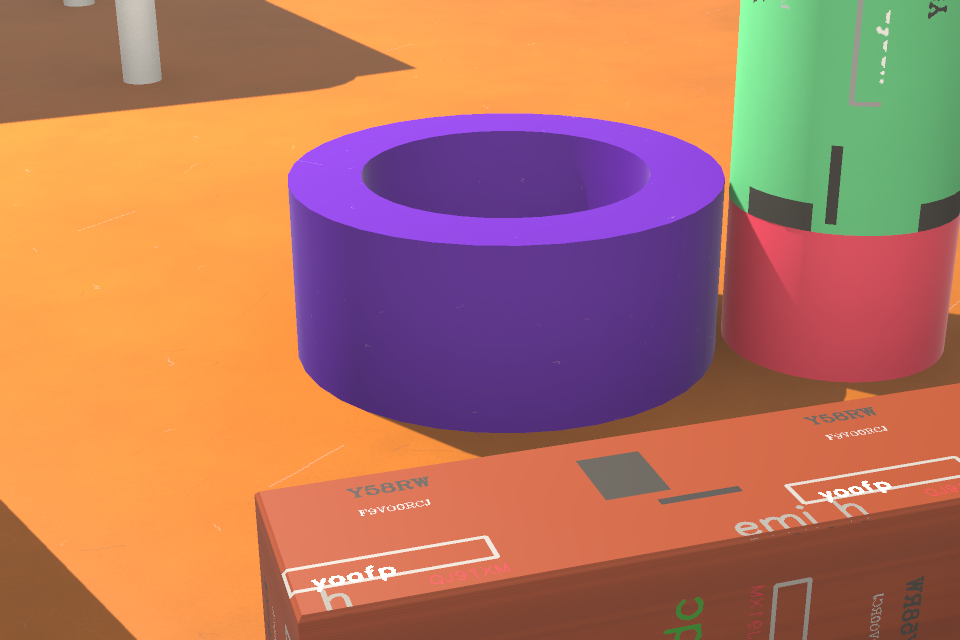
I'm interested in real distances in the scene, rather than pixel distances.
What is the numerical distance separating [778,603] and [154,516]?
0.142 metres

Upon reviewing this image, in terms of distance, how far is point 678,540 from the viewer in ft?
0.779

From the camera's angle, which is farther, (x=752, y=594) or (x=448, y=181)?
(x=448, y=181)

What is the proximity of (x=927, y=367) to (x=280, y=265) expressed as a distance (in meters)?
0.196

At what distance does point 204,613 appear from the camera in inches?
11.31

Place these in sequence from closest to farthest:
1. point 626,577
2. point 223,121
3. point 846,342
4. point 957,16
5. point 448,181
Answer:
point 626,577, point 957,16, point 846,342, point 448,181, point 223,121

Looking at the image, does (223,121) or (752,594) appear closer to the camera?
(752,594)

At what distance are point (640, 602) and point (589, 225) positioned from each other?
13.1 centimetres

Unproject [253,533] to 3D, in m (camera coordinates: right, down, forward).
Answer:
(-0.048, 0.045, 0.314)

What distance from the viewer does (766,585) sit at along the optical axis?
0.243 metres

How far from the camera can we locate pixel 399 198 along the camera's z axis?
0.417 m

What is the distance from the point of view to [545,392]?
35.2 cm

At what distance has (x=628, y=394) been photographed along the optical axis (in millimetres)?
360

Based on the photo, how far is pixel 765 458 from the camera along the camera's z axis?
10.33 inches

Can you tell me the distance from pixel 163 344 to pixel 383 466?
0.312ft

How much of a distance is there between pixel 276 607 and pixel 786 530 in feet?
0.277

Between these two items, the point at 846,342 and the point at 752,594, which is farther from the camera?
the point at 846,342

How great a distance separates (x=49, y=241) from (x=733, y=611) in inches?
12.19

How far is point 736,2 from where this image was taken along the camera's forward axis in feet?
2.746

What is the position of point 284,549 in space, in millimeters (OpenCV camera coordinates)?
(-31, 37, 236)

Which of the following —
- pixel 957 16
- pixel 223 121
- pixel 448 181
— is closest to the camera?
pixel 957 16

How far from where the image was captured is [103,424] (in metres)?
0.361

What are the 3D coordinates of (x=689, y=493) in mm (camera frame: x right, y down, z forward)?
(36, 29, 251)
